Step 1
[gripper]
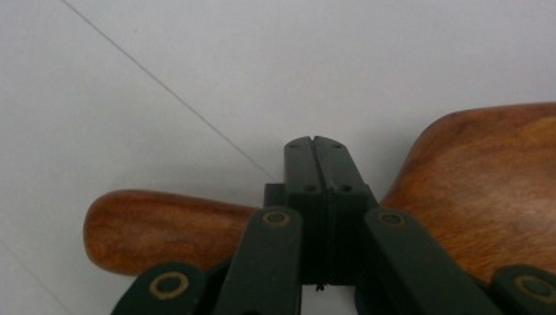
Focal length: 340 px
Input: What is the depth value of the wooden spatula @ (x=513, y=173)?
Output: Approx. 8.8 centimeters.
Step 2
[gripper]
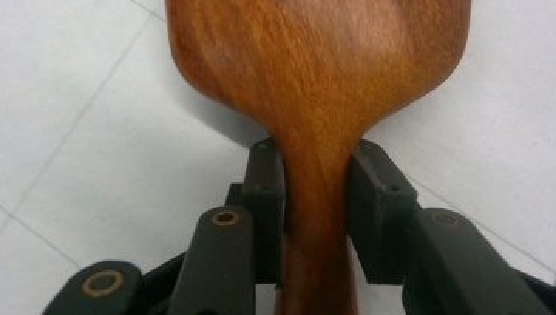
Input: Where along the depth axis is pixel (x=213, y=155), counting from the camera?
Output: Approx. 12.2 centimeters.
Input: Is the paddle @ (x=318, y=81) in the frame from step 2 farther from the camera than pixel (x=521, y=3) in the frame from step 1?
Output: No.
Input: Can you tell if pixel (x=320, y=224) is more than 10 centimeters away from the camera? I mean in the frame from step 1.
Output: No.
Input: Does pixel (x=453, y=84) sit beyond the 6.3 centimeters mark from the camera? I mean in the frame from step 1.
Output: Yes.
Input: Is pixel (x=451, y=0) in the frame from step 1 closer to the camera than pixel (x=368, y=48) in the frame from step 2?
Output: No.
